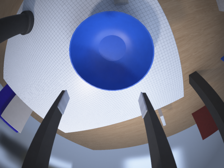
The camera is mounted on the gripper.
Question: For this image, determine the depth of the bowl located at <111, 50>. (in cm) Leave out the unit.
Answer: 23.6

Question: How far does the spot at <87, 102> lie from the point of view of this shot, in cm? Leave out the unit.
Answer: 37.8

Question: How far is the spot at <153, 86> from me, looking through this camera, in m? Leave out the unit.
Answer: 0.308

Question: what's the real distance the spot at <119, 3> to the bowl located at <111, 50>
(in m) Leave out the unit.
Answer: 0.128

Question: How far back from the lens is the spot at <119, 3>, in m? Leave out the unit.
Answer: 0.139

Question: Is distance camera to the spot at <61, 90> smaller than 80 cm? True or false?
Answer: True

